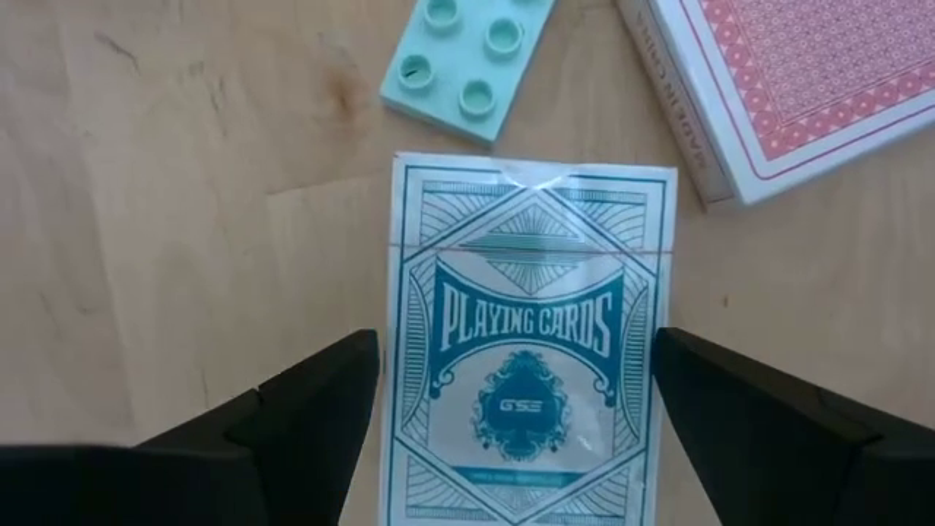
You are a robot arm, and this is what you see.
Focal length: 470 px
Seen from the camera, to align the gripper with the pink card pack at (789,81), should I move the pink card pack at (789,81) right or left?
[a] left
[b] right
-> a
If the pink card pack at (789,81) were shoved to the left across the picture, would it head toward the edge or the middle?
[a] the edge
[b] the middle
-> b
